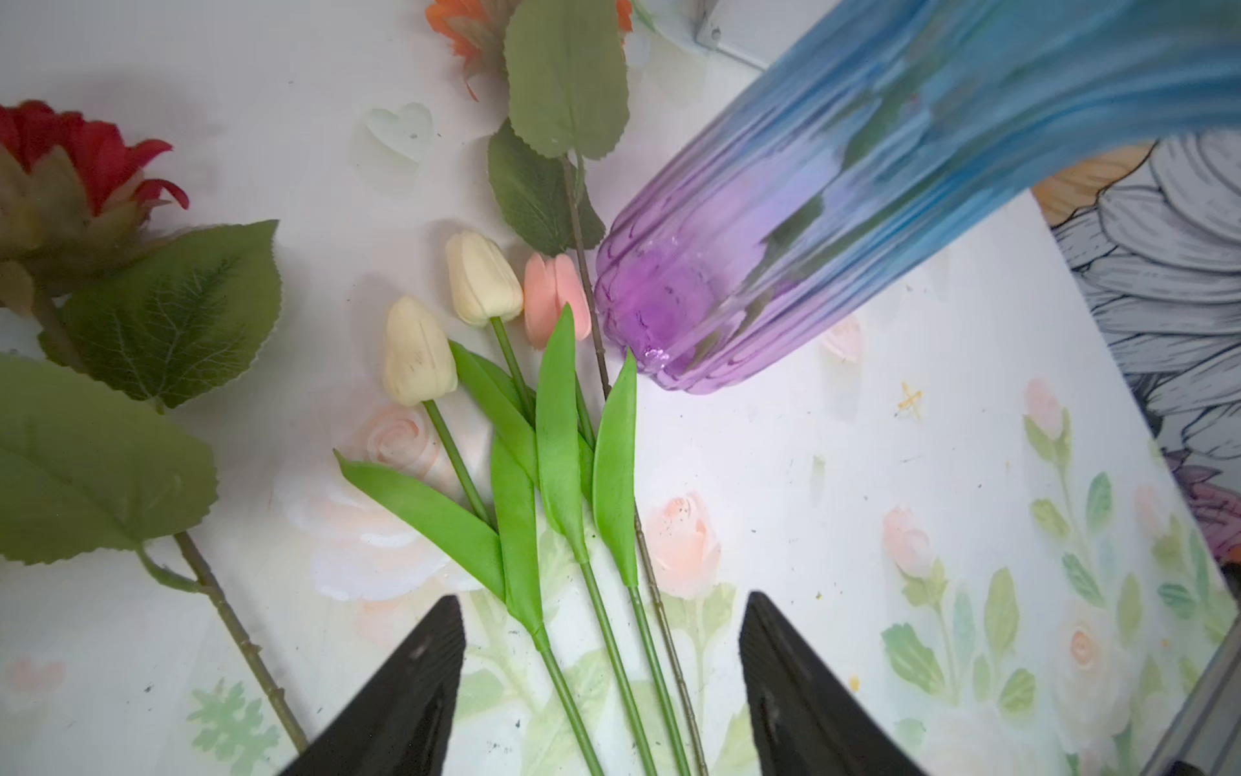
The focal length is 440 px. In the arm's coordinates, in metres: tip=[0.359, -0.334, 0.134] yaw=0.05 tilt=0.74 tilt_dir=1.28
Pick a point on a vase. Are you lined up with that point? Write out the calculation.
Vase: at (924, 106)
Where the gripper would land if lowered vertically: (536, 548)
Gap right in the picture ≈ 0.064 m
Gap up in the picture ≈ 0.106 m
Picture right, in the arm's axes = (cos(yaw), sin(yaw)) = (cos(0.05), sin(0.05)) = (0.999, 0.050)
Picture up, in the arm's axes = (-sin(yaw), cos(yaw)) = (-0.050, 0.999)
Move = gap right × picture right + gap up × picture up = 0.064 × (0.999, 0.050) + 0.106 × (-0.050, 0.999) = (0.059, 0.109) m
New position = tip + move = (0.359, -0.334) + (0.059, 0.109) = (0.418, -0.225) m
Length of the move = √(0.059² + 0.109²) = 0.124 m
Lined up (within 0.02 m)? 0.124 ≥ 0.02, so no
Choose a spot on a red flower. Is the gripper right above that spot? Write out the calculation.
Red flower: at (110, 165)
Where the gripper would land if lowered vertically: (536, 548)
Gap right in the picture ≈ -0.155 m
Gap up in the picture ≈ 0.129 m
Picture right, in the arm's axes = (cos(yaw), sin(yaw)) = (cos(0.05), sin(0.05)) = (0.999, 0.050)
Picture up, in the arm's axes = (-sin(yaw), cos(yaw)) = (-0.050, 0.999)
Move = gap right × picture right + gap up × picture up = -0.155 × (0.999, 0.050) + 0.129 × (-0.050, 0.999) = (-0.161, 0.121) m
New position = tip + move = (0.359, -0.334) + (-0.161, 0.121) = (0.198, -0.213) m
Length of the move = √((-0.161)² + 0.121²) = 0.201 m
Lined up (within 0.02 m)? 0.201 ≥ 0.02, so no
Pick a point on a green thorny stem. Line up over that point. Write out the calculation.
Green thorny stem: at (575, 222)
Where the gripper would land if lowered vertically: (536, 548)
Gap right in the picture ≈ 0.016 m
Gap up in the picture ≈ 0.153 m
Picture right, in the arm's axes = (cos(yaw), sin(yaw)) = (cos(0.05), sin(0.05)) = (0.999, 0.050)
Picture up, in the arm's axes = (-sin(yaw), cos(yaw)) = (-0.050, 0.999)
Move = gap right × picture right + gap up × picture up = 0.016 × (0.999, 0.050) + 0.153 × (-0.050, 0.999) = (0.008, 0.154) m
New position = tip + move = (0.359, -0.334) + (0.008, 0.154) = (0.367, -0.180) m
Length of the move = √(0.008² + 0.154²) = 0.154 m
Lined up before moving (within 0.02 m)? 0.154 ≥ 0.02, so no
